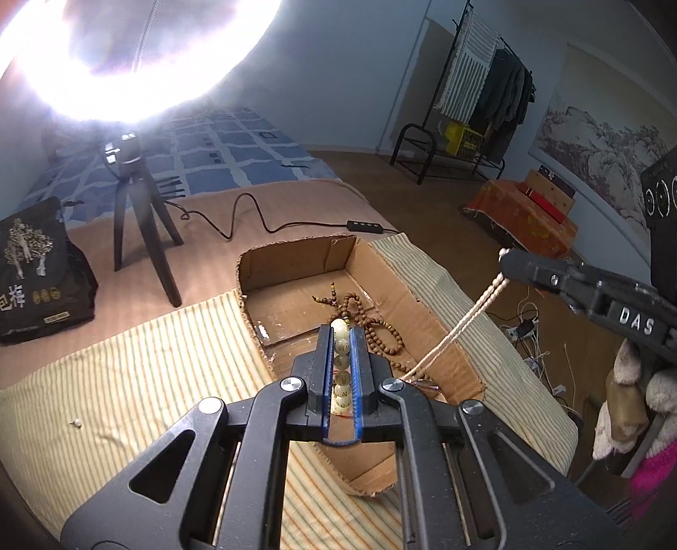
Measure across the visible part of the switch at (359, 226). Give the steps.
Actual size ≈ 7.4 cm
Opposite edges: (346, 225), (384, 229)
Size in pixels = sqrt((384 - 346)^2 + (229 - 225)^2) = 38 px
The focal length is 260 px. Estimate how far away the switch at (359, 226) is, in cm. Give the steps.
Distance = focal length * actual size / size in pixels = 260 * 7.4 / 38 = 50.6 cm
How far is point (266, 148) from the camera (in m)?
0.736
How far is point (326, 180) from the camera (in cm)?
60.2
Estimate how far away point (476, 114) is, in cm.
176.3
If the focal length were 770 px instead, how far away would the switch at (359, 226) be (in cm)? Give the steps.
Distance = focal length * actual size / size in pixels = 770 * 7.4 / 38 = 149.9 cm
